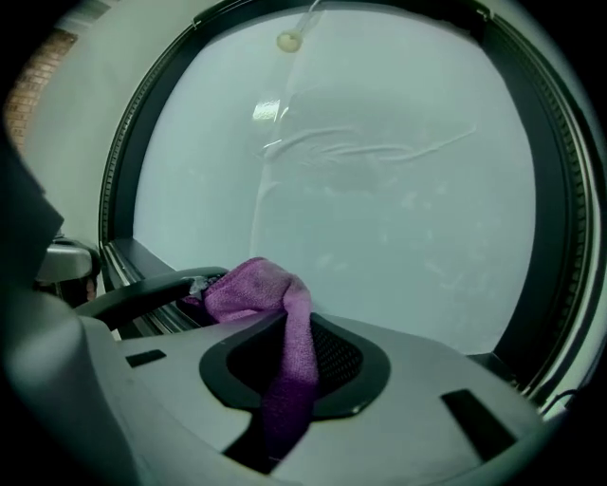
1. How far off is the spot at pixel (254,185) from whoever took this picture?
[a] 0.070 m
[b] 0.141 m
b
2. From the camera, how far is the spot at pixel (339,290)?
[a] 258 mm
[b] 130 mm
b
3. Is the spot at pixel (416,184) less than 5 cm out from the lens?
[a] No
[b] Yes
a
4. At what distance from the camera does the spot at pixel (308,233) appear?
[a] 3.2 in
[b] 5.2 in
b
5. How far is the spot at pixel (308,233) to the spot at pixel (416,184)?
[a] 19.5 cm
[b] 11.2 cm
b
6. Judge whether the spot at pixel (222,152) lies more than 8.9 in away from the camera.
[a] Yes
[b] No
b
